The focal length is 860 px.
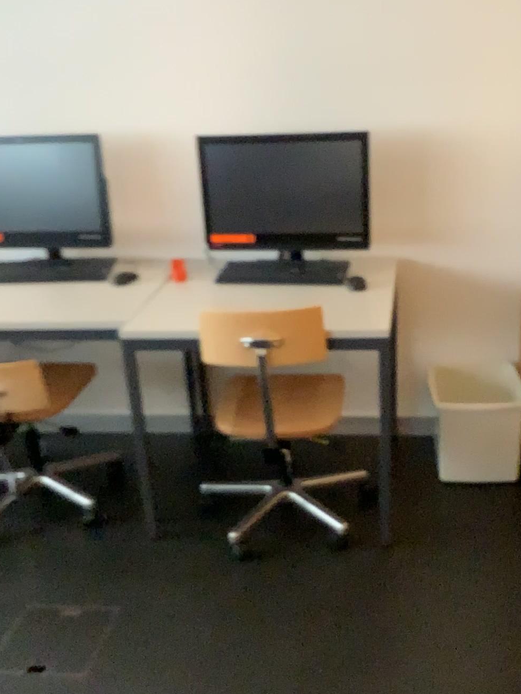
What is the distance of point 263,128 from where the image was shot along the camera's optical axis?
3.11 metres

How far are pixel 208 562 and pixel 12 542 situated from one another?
26.8 inches

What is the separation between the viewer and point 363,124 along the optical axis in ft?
10.1

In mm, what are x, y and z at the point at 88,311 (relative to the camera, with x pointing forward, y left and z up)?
(2802, 552, 114)

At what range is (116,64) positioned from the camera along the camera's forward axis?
311cm

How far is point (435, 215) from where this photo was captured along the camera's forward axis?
3.11 m

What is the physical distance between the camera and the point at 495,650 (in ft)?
7.16

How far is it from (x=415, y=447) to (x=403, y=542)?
75 centimetres

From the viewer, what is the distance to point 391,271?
2801 millimetres

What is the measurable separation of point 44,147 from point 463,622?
209cm

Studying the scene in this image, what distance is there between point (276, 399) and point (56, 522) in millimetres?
868

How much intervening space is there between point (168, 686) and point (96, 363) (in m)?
1.26

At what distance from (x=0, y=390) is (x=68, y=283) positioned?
0.48 meters

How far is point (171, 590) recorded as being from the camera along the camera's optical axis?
2.55 m

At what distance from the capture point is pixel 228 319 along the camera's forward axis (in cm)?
249

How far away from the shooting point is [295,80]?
303 centimetres

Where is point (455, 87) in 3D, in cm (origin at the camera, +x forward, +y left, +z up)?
(294, -67, 89)

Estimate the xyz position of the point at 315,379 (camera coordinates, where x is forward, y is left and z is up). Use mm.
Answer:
(2825, -182, -106)
